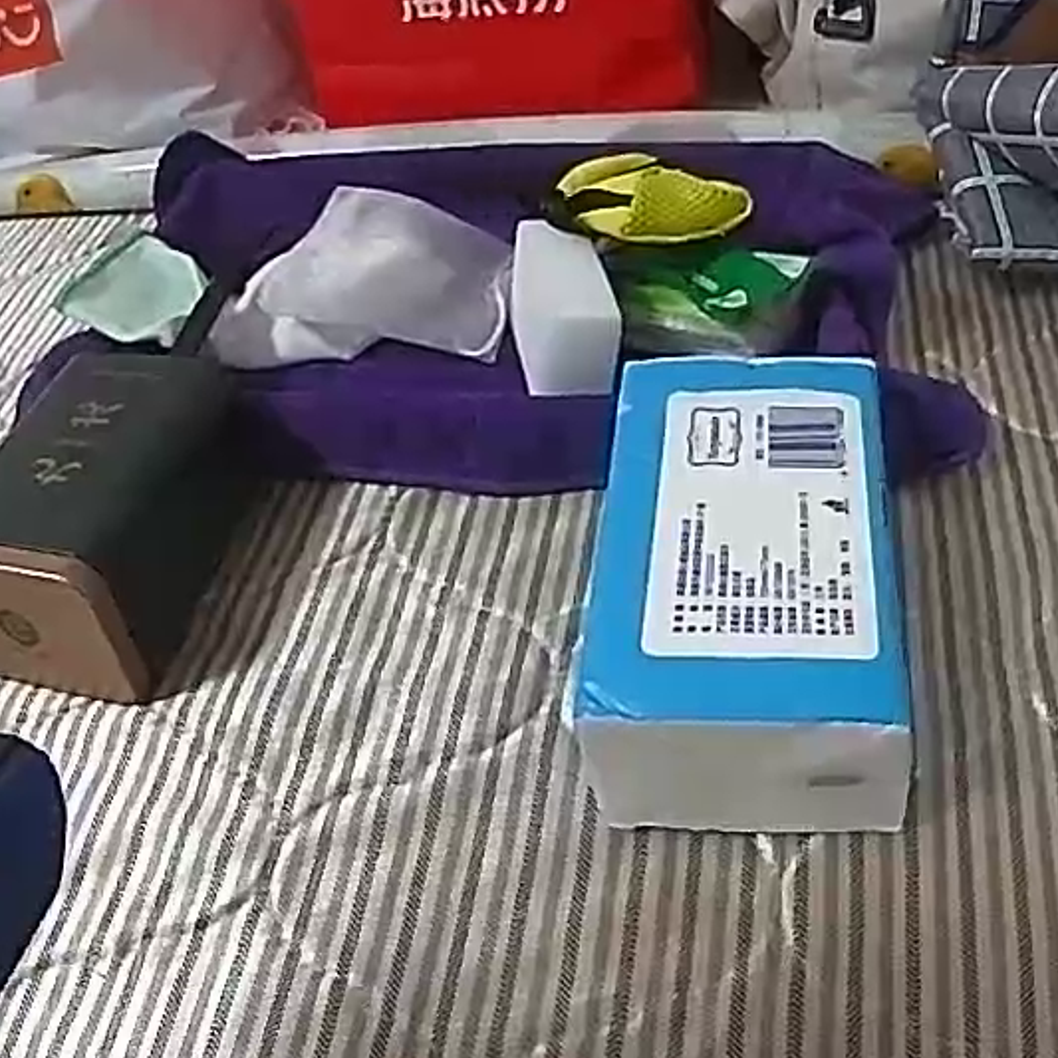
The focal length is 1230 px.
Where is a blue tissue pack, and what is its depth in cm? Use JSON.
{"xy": [741, 681], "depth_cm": 31.4}
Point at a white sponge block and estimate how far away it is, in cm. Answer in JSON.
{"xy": [564, 296], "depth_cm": 47.4}
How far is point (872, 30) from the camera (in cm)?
62.3
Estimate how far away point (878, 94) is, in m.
0.636
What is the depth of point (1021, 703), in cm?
36.7
